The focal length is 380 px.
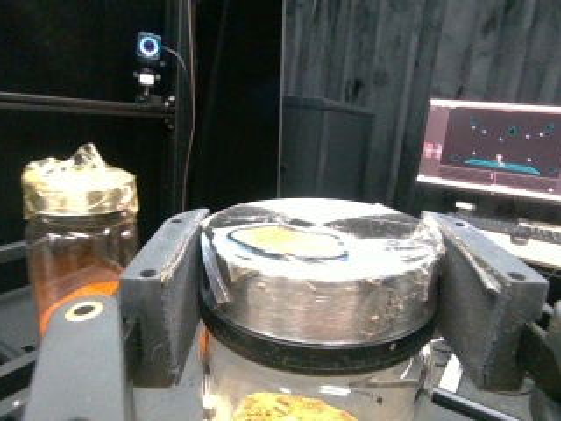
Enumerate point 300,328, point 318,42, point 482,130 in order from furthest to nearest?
point 318,42 > point 482,130 > point 300,328

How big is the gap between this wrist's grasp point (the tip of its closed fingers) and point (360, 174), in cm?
197.5

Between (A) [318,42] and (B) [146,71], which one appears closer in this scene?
(B) [146,71]

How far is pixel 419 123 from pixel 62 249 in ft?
6.544

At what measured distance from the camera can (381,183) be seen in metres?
2.070

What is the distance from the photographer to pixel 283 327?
7.3 centimetres

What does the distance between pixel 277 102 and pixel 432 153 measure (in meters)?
0.855

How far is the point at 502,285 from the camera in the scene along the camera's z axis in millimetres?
71

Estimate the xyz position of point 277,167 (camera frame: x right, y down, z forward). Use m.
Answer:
(-0.009, -0.142, 1.263)

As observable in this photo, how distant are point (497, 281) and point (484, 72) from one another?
2.019 m

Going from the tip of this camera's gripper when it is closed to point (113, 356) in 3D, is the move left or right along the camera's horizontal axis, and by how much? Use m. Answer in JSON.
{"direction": "left", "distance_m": 0.034}

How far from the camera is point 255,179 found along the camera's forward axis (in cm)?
130.7

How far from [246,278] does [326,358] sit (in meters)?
0.022

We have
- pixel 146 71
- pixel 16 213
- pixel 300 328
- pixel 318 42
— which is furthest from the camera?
pixel 318 42

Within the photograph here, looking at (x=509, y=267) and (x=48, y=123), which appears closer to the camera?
(x=509, y=267)

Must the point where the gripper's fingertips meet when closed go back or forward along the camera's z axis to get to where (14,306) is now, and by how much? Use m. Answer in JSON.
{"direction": "forward", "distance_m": 0.145}

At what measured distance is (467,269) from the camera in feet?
0.268

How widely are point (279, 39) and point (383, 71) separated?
3.312 feet

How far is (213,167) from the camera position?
1.372 m

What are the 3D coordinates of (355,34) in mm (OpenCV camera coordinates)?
(402, -951, 2051)

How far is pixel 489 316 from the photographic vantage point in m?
0.074

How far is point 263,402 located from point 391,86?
6.967 feet

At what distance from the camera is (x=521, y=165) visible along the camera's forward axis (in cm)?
155.3

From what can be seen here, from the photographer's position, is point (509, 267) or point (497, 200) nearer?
point (509, 267)

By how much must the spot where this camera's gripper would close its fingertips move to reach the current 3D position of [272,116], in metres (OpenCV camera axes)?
(-0.035, -0.313, 1.126)

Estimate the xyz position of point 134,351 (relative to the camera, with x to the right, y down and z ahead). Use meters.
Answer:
(-0.027, 0.026, 0.071)

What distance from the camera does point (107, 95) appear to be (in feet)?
3.904
